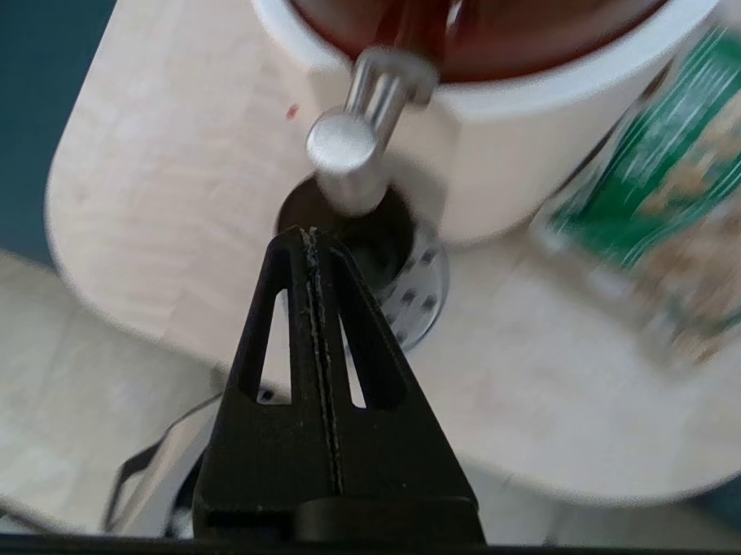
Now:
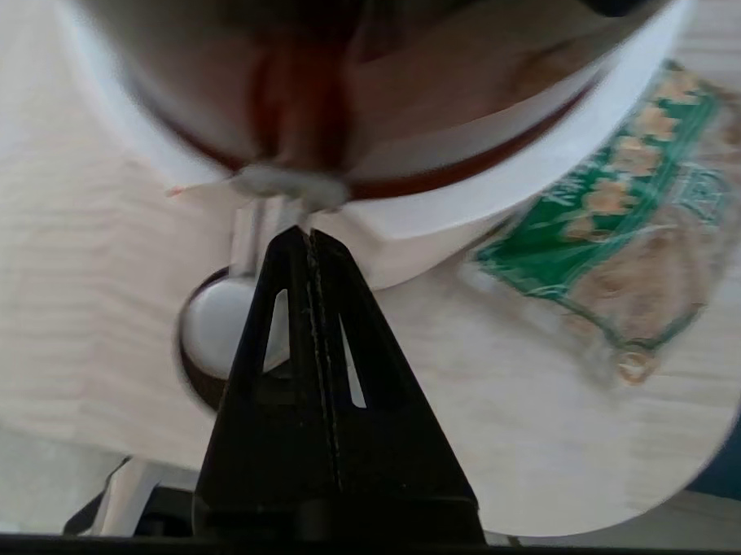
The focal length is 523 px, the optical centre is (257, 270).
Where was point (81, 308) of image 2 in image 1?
[188, 229]
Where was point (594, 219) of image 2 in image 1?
[669, 198]
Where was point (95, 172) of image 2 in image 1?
[219, 118]
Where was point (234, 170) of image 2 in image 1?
[351, 56]
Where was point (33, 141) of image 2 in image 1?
[172, 87]
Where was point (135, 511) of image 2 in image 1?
[183, 470]
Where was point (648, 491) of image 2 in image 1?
[695, 473]
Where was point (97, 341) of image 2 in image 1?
[197, 259]
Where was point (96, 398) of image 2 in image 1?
[188, 307]
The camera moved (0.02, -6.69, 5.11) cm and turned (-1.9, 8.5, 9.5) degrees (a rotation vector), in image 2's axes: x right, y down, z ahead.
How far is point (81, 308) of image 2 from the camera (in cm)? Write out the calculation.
Match in image 1: (188, 229)
Lens distortion: small
Without the rotation = (188, 229) rotated by (1.9, -8.5, -9.5) degrees = (99, 229)
Disparity in y = 229 - 308 = -79 px
Pixels from centre = 229 - 270 = -41 px
Depth = (focal length · move down - pixels from centre · move ahead) / disparity = (523 · (-6.69) - (-41) · 5.11) / (-79) = (-3498.87 - (-209.51)) / (-79) = -3289.36 / (-79) = 41.6 cm
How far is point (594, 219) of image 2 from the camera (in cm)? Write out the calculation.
Match in image 1: (669, 198)
Lens distortion: too large to triangulate
Depth ≈ 29.6 cm
